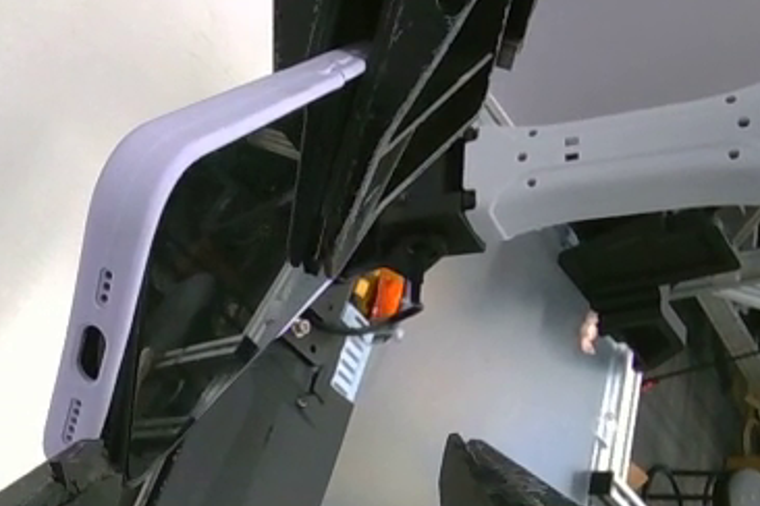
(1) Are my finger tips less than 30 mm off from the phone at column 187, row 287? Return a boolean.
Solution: False
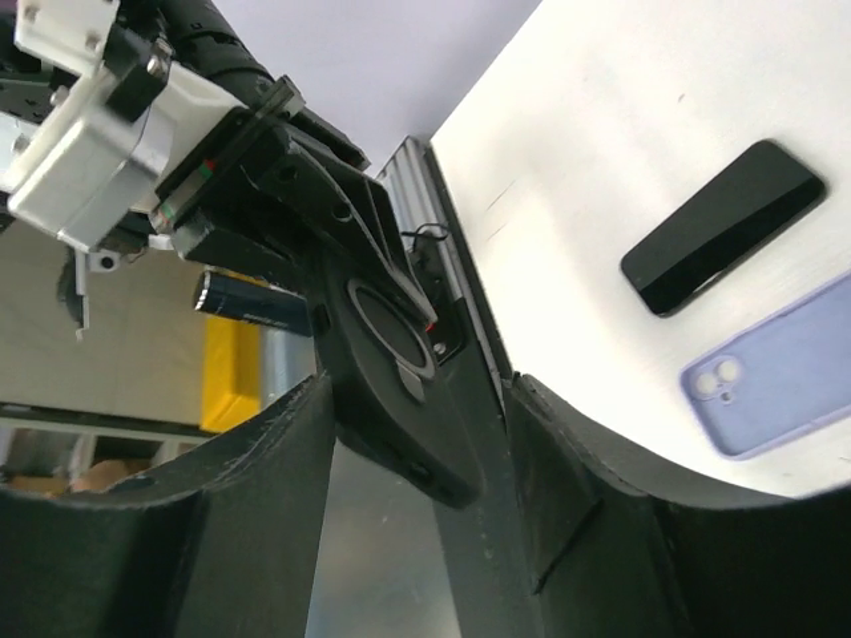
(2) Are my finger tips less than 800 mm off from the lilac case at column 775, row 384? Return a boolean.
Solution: True
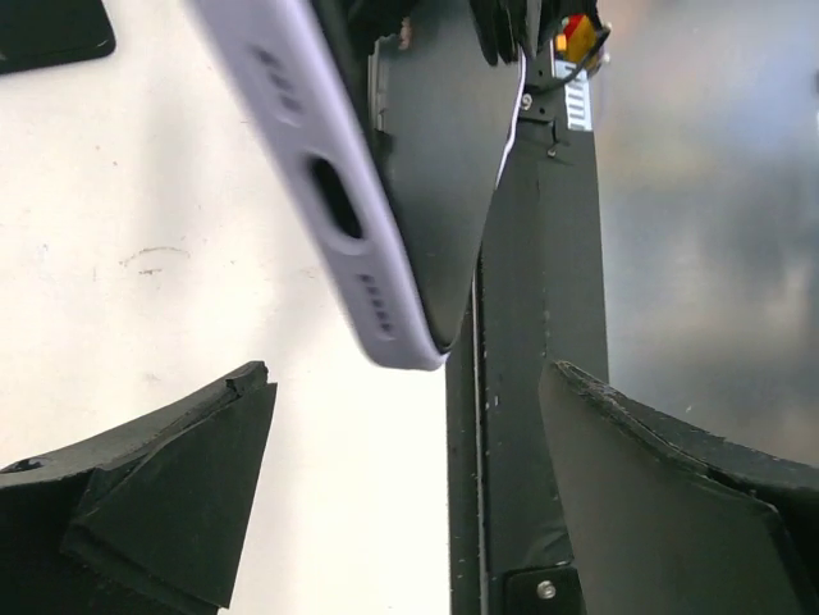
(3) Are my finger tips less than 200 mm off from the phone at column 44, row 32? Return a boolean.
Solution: False
